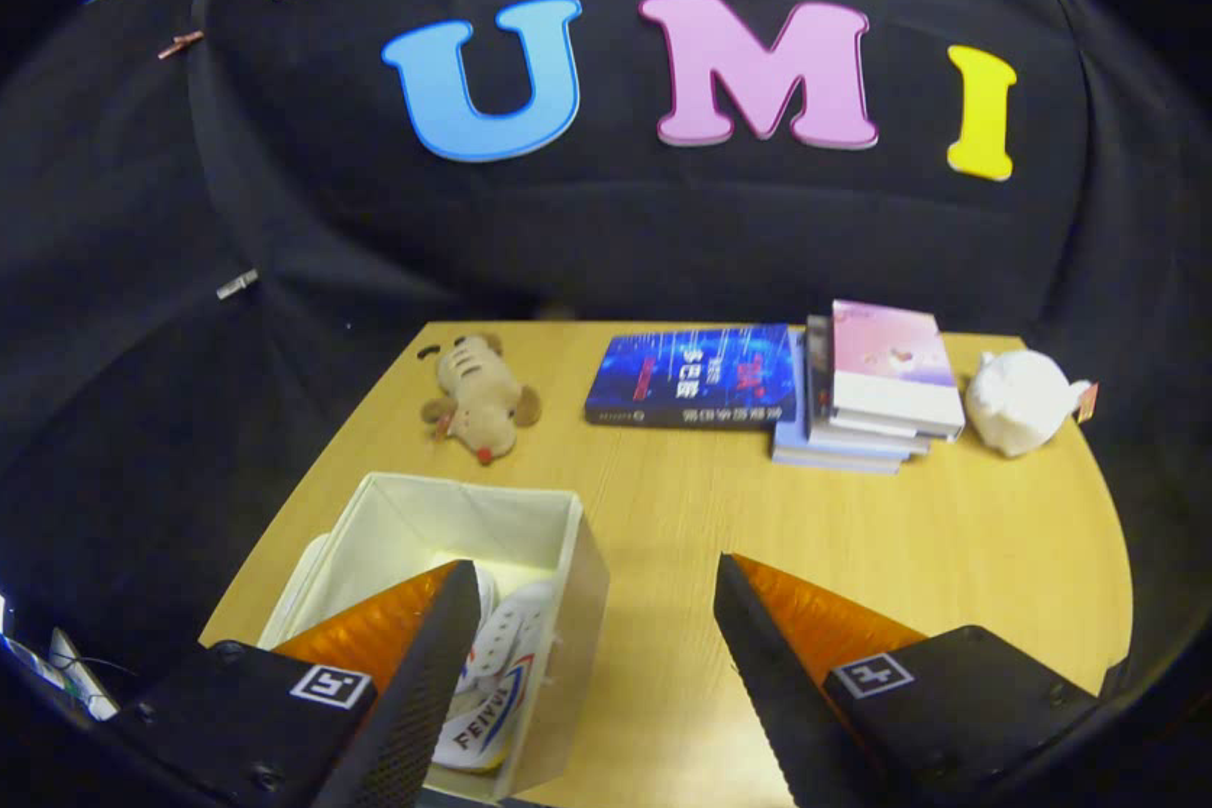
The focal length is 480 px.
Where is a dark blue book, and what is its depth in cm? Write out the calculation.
Pixel: (691, 378)
Opposite edges: (594, 377), (798, 377)
Size in the image = 798 − 594 = 204 px
True size ≈ 28.0 cm
Distance from the camera = focal length × true size ÷ size in the image = 480 × 28.0 ÷ 204 = 65.9 cm
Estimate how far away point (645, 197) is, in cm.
73.5
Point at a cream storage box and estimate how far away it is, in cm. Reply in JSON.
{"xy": [543, 530], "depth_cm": 38.5}
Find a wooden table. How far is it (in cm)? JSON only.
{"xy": [891, 566], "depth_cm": 39.7}
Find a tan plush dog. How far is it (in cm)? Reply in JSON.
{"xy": [478, 400], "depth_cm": 63.4}
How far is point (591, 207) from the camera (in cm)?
76.2
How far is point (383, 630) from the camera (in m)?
0.095
